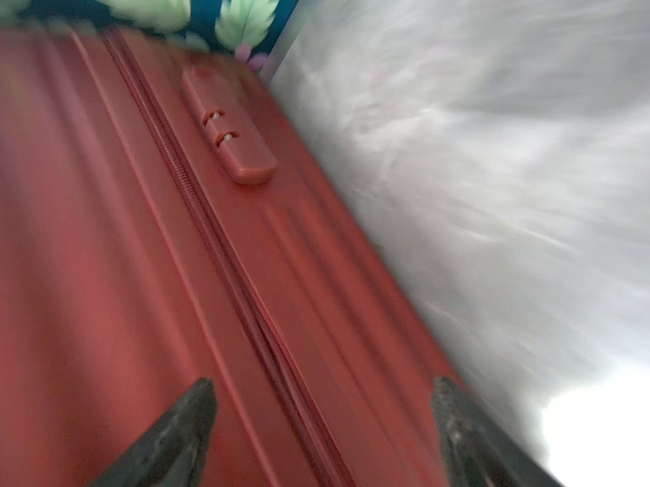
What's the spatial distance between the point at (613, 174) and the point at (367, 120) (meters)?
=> Roughly 0.139m.
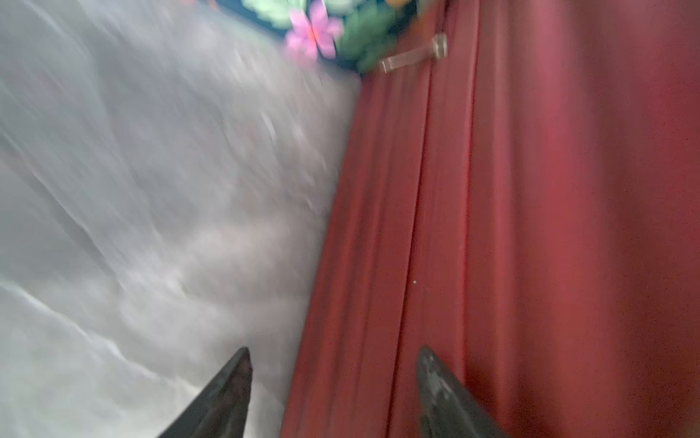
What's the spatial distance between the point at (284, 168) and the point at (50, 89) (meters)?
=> Roughly 0.147m.
